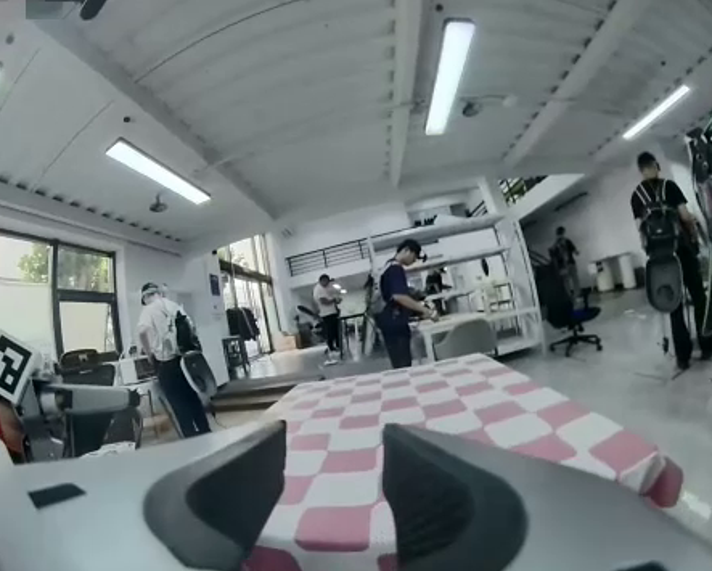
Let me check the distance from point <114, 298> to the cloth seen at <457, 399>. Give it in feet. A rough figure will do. Estimated: 13 feet.
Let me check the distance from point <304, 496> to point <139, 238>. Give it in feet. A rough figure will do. Estimated: 14 feet.
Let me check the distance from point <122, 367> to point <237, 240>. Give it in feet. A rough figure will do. Estimated: 9 feet.
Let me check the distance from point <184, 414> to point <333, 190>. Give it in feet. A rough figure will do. Estimated: 12 feet.
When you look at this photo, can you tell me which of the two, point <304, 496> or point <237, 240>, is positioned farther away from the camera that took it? point <237, 240>
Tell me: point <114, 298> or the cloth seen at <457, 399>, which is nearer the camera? It looks like the cloth seen at <457, 399> is nearer.
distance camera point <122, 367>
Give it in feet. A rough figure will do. Looks like 6 feet.
